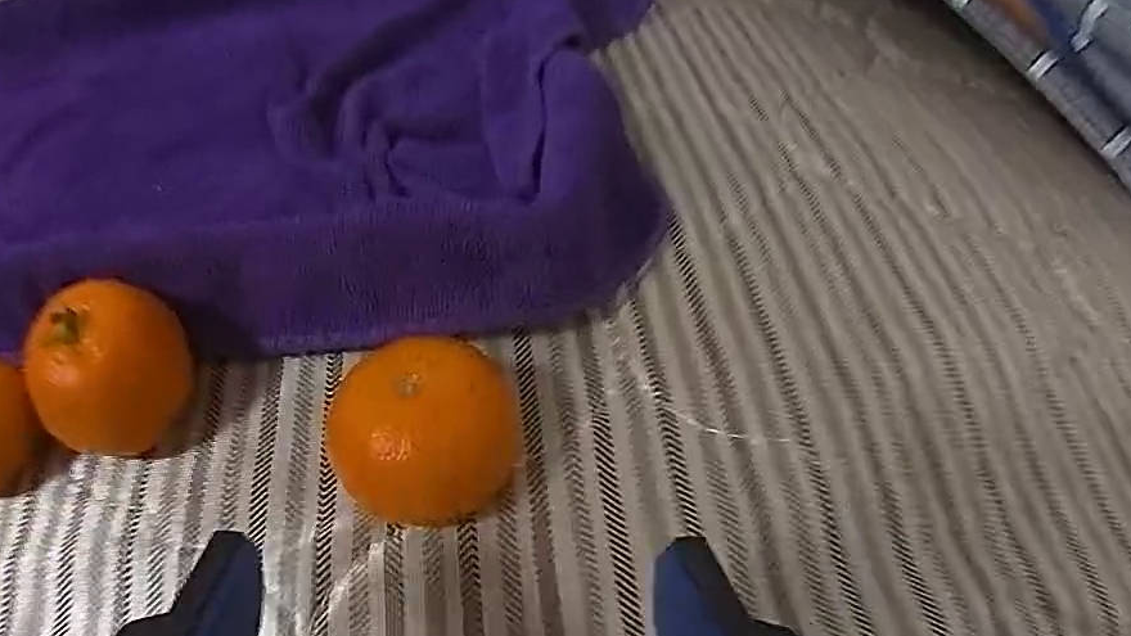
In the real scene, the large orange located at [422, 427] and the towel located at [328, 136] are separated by 5.2 in, point to point.
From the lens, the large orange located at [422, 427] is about 5.9 in away.
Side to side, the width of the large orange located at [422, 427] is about 1.5 in.
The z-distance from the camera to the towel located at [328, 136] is 9.8 in.
